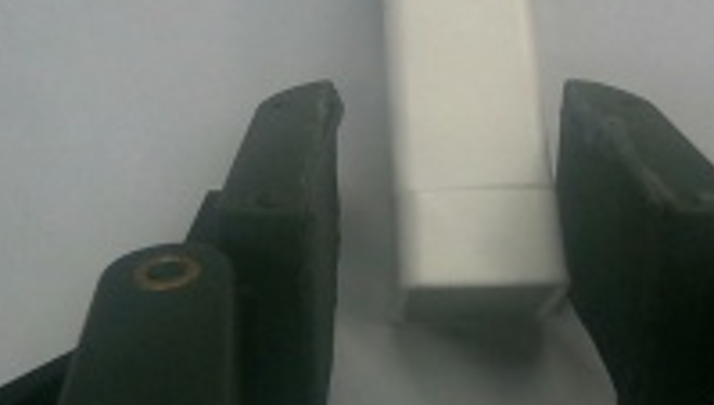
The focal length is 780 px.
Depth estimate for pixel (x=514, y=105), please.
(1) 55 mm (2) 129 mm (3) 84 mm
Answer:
(3) 84 mm
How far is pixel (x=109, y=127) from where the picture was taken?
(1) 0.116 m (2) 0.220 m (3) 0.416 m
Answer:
(1) 0.116 m
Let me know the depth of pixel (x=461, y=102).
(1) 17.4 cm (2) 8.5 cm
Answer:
(2) 8.5 cm
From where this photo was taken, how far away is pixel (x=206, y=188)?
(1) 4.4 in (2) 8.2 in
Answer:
(1) 4.4 in
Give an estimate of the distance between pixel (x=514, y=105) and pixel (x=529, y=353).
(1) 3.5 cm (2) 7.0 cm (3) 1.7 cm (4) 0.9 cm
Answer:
(1) 3.5 cm
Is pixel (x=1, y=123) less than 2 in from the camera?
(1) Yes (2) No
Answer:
(2) No
